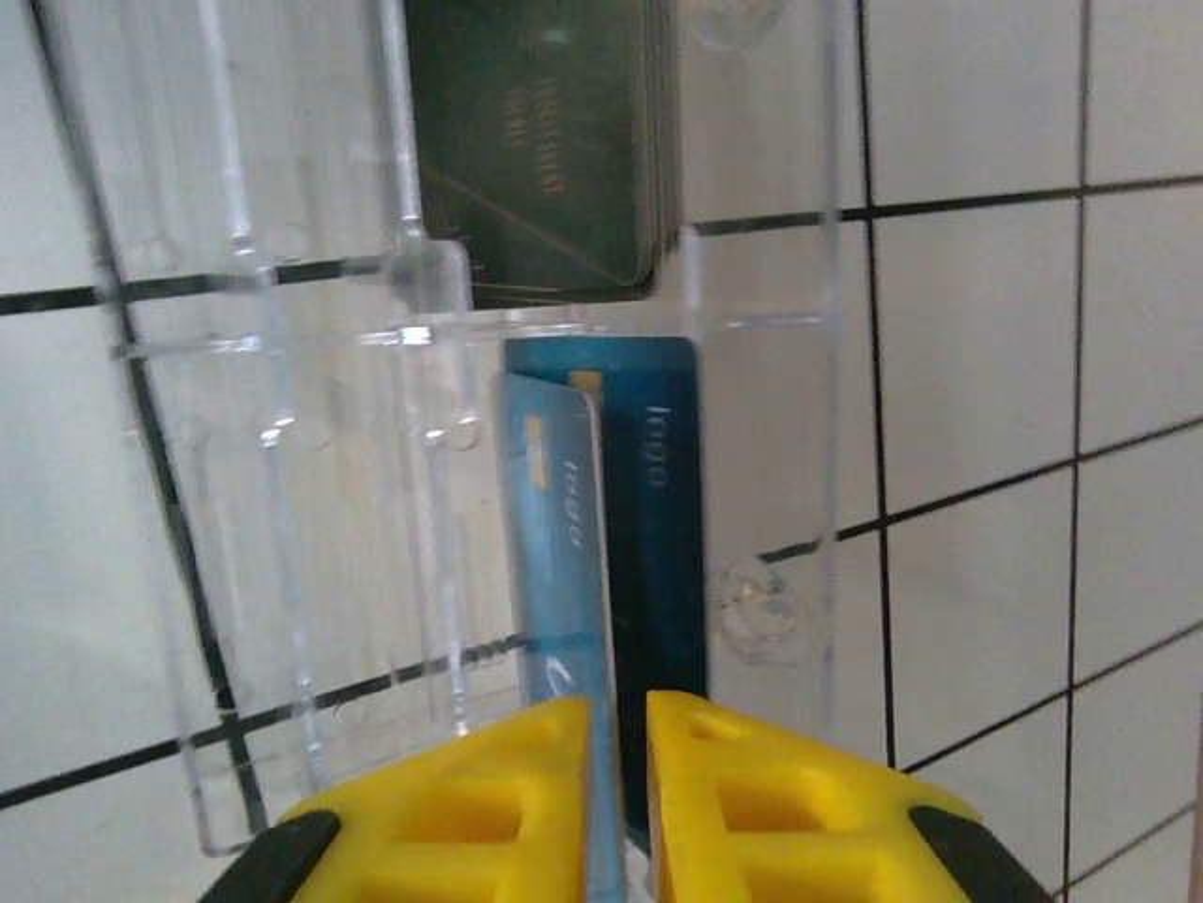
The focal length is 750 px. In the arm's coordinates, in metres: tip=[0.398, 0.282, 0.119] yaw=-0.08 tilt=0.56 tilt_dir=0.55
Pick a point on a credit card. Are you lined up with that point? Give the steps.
Credit card: pixel (566, 548)
Going straight down, the gripper lands at: (597, 714)
Offset right in the picture ≈ 0.000 m
Offset up in the picture ≈ 0.020 m
Picture right, in the arm's axes = (cos(yaw), sin(yaw)) = (cos(-0.08), sin(-0.08)) = (0.997, -0.080)
Picture up, in the arm's axes = (-sin(yaw), cos(yaw)) = (0.080, 0.997)
Move = offset right × picture right + offset up × picture up = 0.000 × (0.997, -0.080) + 0.020 × (0.080, 0.997) = (0.002, 0.020) m
Goal = tip + move = (0.398, 0.282) + (0.002, 0.020) = (0.400, 0.302) m
Length of the move = √(0.002² + 0.020²) = 0.02010 m
Lined up (within 0.02 m)? 0.02010 ≥ 0.02, so no
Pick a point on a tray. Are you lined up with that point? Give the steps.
Tray: pixel (320, 567)
Going straight down, the gripper lands at: (597, 714)
Offset right in the picture ≈ -0.025 m
Offset up in the picture ≈ -0.001 m
Picture right, in the arm's axes = (cos(yaw), sin(yaw)) = (cos(-0.08), sin(-0.08)) = (0.997, -0.080)
Picture up, in the arm's axes = (-sin(yaw), cos(yaw)) = (0.080, 0.997)
Move = offset right × picture right + offset up × picture up = -0.025 × (0.997, -0.080) + (-0.001) × (0.080, 0.997) = (-0.025, 0.001) m
Goal = tip + move = (0.398, 0.282) + (-0.025, 0.001) = (0.373, 0.283) m
Length of the move = √((-0.025)² + 0.001²) = 0.025 m
Lined up (within 0.02 m)? 0.025 ≥ 0.02, so no
